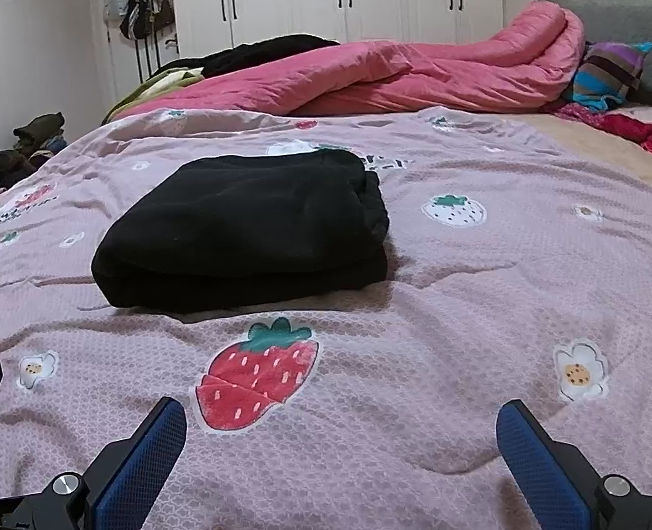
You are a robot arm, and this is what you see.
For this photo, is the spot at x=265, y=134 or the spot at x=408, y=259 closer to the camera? spot at x=408, y=259
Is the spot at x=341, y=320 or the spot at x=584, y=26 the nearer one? spot at x=341, y=320
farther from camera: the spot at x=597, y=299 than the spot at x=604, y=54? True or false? false
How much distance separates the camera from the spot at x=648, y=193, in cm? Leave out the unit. 36.5
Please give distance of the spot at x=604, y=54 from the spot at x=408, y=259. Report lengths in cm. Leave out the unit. 135.7
